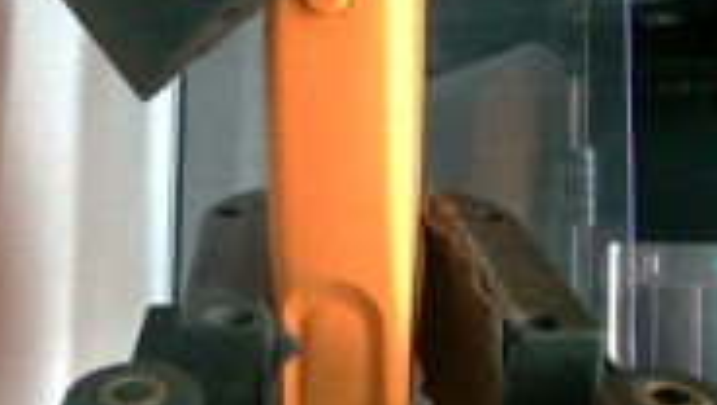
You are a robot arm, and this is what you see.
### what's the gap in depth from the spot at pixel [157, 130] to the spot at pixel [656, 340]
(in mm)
1392 mm

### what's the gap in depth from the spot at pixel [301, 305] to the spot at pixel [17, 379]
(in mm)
56 mm

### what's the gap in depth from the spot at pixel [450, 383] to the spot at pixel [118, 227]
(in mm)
81 mm

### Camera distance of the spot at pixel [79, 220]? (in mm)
154 mm

